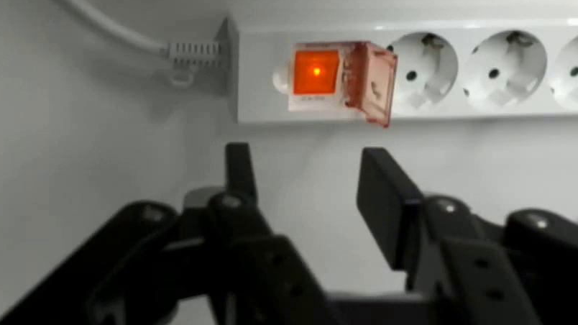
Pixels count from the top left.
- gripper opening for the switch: 2.2 cm
